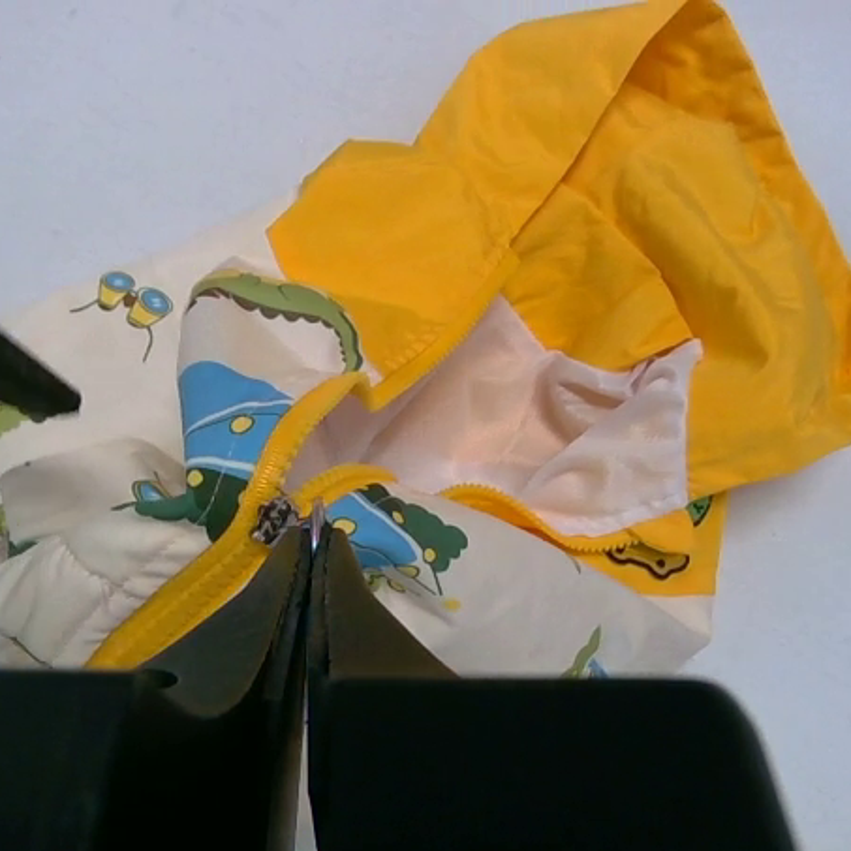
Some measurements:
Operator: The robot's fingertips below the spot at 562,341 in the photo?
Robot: Yep.
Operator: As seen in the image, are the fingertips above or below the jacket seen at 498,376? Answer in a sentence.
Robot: The fingertips appear below the jacket seen at 498,376 in the image.
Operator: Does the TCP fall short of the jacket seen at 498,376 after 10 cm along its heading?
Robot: Yep
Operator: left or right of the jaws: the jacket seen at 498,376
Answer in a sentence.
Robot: I'd say right.
